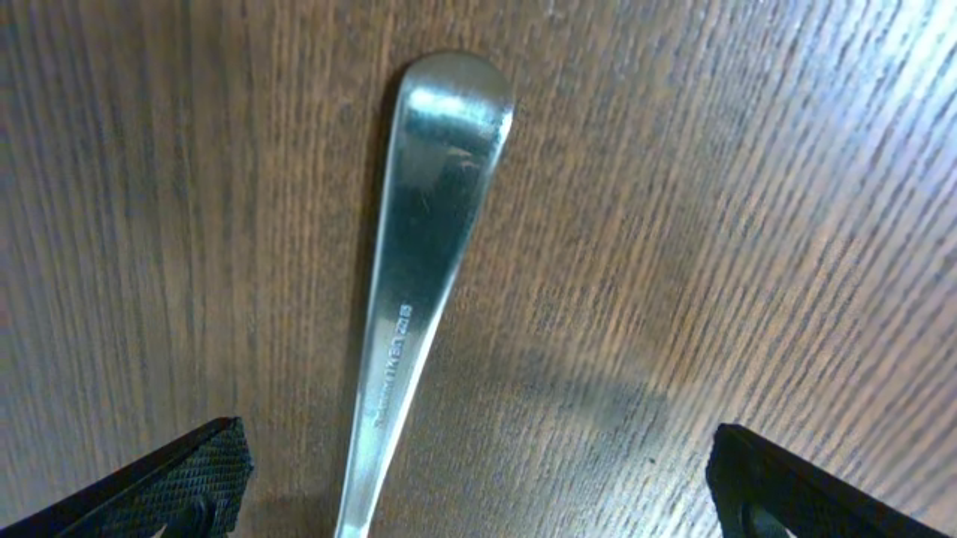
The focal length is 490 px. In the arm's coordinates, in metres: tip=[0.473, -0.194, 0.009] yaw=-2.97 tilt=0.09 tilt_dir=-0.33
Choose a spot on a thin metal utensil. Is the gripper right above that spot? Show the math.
Thin metal utensil: at (456, 103)
Where the gripper would land: (478, 400)
Gap right in the picture: about -0.003 m
Gap up in the picture: about 0.062 m
Picture right, in the arm's axes = (cos(yaw), sin(yaw)) = (cos(-2.97), sin(-2.97)) = (-0.985, -0.171)
Picture up, in the arm's axes = (-sin(yaw), cos(yaw)) = (0.171, -0.985)
Move = gap right * picture right + gap up * picture up = -0.003 * (-0.985, -0.171) + 0.062 * (0.171, -0.985) = (0.014, -0.061) m
New position = tip + move = (0.473, -0.194) + (0.014, -0.061) = (0.487, -0.255) m
Length of the move = sqrt(0.014^2 + (-0.061)^2) = 0.063 m
Lined up (within 0.02 m)? 0.063 >= 0.02, so no
